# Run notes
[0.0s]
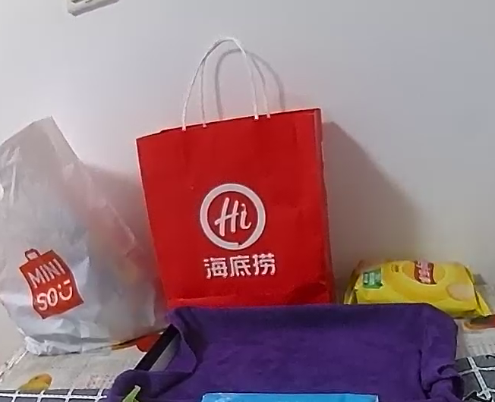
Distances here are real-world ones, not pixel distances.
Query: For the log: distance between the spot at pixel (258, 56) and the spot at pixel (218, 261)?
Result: 11.2 inches
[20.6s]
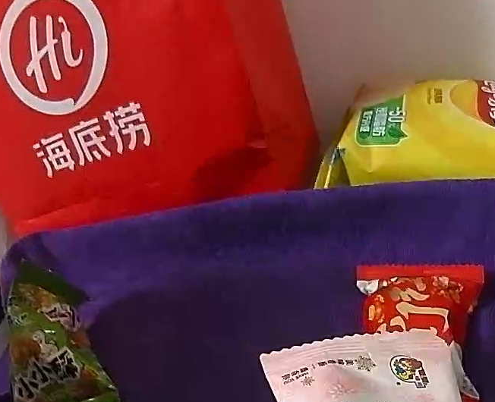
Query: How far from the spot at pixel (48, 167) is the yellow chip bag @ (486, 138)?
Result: 10.7 inches
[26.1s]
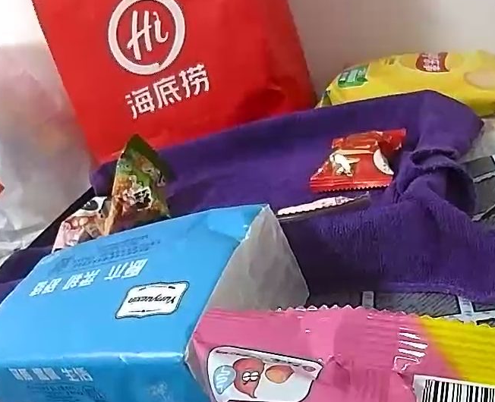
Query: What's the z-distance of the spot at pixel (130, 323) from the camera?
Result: 6.0 inches
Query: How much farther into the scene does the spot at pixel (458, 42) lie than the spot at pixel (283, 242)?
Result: 9.8 inches
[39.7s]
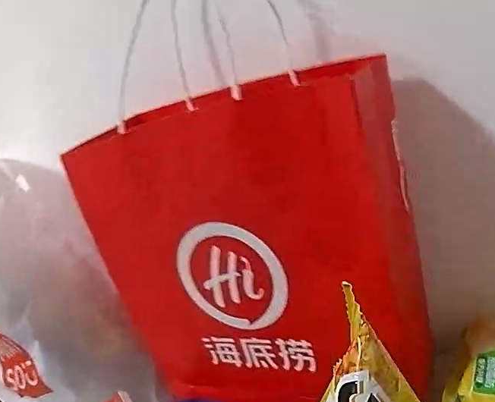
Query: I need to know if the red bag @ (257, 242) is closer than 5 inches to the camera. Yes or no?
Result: no
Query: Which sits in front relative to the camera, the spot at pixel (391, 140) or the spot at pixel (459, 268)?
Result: the spot at pixel (391, 140)
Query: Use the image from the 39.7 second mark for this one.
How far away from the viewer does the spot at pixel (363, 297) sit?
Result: 10.7 inches
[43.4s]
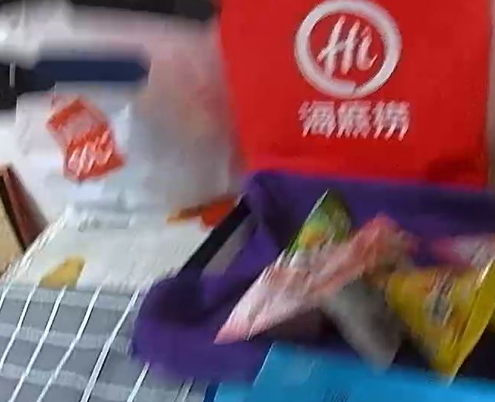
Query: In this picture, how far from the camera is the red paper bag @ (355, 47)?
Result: 14.2 inches
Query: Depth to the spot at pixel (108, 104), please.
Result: 16.9 inches
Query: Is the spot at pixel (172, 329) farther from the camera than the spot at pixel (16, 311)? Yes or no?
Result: no
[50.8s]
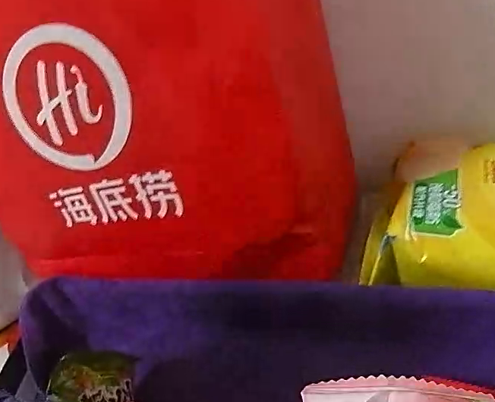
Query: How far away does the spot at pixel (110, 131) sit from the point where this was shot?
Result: 8.9 inches
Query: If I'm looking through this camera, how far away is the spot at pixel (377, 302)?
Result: 8.4 inches
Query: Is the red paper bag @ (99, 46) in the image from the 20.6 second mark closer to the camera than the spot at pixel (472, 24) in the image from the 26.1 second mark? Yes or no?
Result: yes
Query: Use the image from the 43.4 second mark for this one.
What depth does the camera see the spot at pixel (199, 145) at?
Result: 18.5 inches
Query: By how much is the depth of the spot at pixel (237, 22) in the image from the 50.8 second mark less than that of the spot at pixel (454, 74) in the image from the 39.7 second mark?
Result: 5.4 inches
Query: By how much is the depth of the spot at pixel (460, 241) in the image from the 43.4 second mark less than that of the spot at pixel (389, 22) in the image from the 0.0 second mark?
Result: 13.3 inches
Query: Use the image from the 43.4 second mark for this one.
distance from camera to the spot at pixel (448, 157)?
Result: 14.4 inches
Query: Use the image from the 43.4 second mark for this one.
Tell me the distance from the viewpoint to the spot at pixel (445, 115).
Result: 13.8 inches
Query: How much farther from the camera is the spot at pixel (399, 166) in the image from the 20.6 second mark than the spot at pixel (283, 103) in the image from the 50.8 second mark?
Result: 1.9 inches
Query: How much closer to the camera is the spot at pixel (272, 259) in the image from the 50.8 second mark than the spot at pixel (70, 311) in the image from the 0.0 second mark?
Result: 14.5 inches
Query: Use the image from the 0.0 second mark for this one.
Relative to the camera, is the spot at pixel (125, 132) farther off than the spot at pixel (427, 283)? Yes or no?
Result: yes
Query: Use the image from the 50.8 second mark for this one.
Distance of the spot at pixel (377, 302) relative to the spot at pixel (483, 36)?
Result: 6.9 inches
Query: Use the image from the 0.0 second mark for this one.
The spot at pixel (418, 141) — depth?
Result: 24.7 inches
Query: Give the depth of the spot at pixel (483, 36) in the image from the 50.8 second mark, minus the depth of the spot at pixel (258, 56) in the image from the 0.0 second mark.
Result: -15.4 inches
